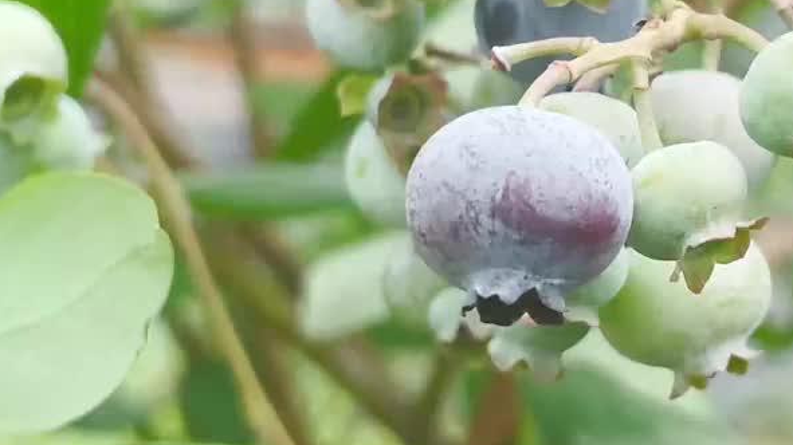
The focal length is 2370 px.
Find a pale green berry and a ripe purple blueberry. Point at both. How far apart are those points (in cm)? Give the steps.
Pale green berry: pixel (689, 318), depth ≈ 16.8 cm
Ripe purple blueberry: pixel (519, 209), depth ≈ 15.3 cm
Difference across the image ≈ 1.4 cm
Depth difference = 16.8 - 15.3 = 1.5 cm
Straight-line distance = √(difference across the image² + depth difference²) = √(1.4² + 1.5²) = 2.1 cm
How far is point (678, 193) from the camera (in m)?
0.16
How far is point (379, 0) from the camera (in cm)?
18.8
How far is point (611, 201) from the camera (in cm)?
15.5
